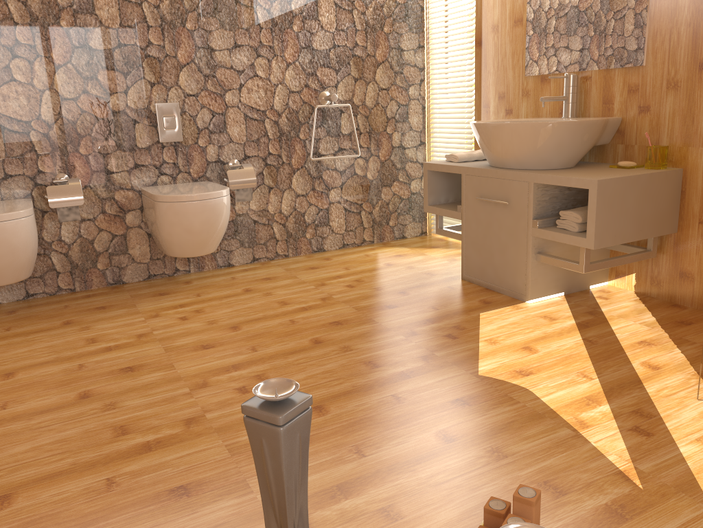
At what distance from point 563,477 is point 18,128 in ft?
9.12

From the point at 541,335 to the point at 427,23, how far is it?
233 cm

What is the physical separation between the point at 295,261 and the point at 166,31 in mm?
1414

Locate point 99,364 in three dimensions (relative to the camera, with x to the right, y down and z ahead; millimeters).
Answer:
(-923, 367, 2234)

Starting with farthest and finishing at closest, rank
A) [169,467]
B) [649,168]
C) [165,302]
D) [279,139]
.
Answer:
1. [279,139]
2. [165,302]
3. [649,168]
4. [169,467]

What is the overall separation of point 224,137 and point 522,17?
169 cm

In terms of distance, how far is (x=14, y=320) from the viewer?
9.10 ft

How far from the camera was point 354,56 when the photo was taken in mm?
3619

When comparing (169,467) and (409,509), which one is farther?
(169,467)

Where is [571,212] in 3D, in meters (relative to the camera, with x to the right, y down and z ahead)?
(0.90, -0.21, 2.48)

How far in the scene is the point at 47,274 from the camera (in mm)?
3074

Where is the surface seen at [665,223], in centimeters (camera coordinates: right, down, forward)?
(129, -17, 249)

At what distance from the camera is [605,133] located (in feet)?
8.86

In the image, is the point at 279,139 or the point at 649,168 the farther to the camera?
the point at 279,139

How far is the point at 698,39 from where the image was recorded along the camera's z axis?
2.34m

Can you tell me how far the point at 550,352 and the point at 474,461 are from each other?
0.77m

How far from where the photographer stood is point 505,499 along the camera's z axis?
138cm

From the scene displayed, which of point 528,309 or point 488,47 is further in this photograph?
point 488,47

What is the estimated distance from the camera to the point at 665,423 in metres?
1.66

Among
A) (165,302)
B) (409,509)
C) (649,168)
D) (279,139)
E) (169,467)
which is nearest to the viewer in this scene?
(409,509)

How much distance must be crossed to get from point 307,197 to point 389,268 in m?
0.70

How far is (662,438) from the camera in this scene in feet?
5.21

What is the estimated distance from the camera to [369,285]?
3.06 metres
